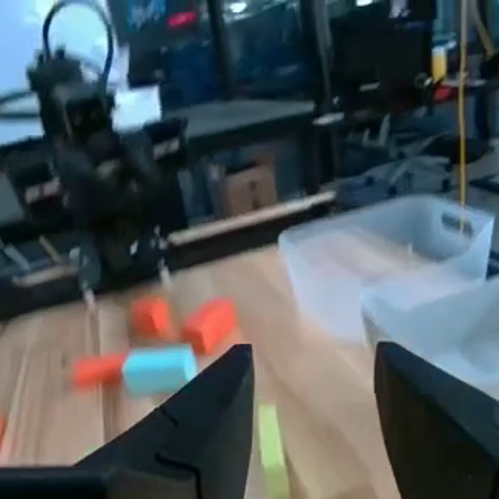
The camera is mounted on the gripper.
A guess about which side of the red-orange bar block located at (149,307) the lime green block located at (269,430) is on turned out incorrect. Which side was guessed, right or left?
left
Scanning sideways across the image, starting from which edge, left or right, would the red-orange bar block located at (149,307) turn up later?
right
